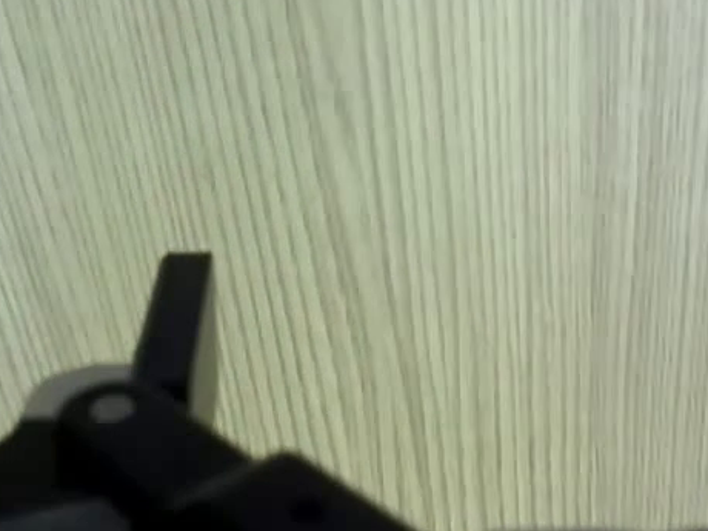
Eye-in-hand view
Estimate depth: the spot at pixel (x=177, y=63).
A) 34.0 centimetres B) 16.2 centimetres
-> A
Tell me the distance from the viewpoint to the spot at pixel (x=702, y=23).
A) 55.4 centimetres B) 34.0 centimetres
-> B
So how far away from us is the spot at pixel (x=348, y=270) in this picture?
A) 62.2 centimetres B) 38.0 centimetres
-> B
Depth reading at the spot at pixel (x=299, y=88)?
A) 76.8 centimetres B) 23.2 centimetres C) 51.5 centimetres D) 34.5 centimetres
-> D
24 centimetres: is the spot at pixel (x=464, y=245) farther than that from the camera?
A) Yes B) No
-> A
Estimate the camera's range to the spot at pixel (x=46, y=77).
A) 16.0 centimetres B) 34.0 centimetres
-> B
Using depth, how far is the spot at pixel (x=299, y=88) from the spot at pixel (x=464, y=245)?
A) 15.5 centimetres B) 7.8 centimetres
-> B
